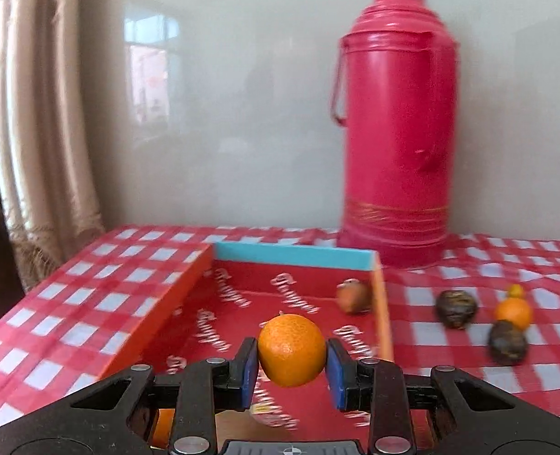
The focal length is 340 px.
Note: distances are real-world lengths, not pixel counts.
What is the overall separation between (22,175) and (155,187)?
0.259m

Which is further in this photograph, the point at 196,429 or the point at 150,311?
the point at 150,311

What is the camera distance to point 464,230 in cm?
52.1

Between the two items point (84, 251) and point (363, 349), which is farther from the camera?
point (84, 251)

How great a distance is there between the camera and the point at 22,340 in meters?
0.275

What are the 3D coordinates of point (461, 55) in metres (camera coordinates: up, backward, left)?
(0.279, -0.433, -0.278)

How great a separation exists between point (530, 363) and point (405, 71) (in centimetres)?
31.7

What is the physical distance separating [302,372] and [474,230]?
1.686ft

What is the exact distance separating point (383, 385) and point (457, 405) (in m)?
0.022

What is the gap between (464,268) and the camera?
0.394 m

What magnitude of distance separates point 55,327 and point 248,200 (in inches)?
14.62

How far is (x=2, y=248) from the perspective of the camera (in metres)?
0.549

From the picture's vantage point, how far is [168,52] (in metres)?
0.520

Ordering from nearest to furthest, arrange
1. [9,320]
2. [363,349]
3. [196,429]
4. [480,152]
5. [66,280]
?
[196,429]
[363,349]
[9,320]
[66,280]
[480,152]

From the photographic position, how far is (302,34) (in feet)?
1.557

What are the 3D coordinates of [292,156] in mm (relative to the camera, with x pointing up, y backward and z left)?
(114, -544, -19)

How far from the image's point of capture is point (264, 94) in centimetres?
51.9

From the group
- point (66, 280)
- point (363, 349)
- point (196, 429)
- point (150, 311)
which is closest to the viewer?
point (196, 429)

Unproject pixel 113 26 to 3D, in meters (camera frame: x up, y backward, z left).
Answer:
(0.390, -0.515, 0.315)

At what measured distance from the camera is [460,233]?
0.525 metres

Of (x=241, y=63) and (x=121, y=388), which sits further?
(x=241, y=63)

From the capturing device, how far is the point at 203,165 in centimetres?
57.7

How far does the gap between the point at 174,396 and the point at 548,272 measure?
49.5 centimetres
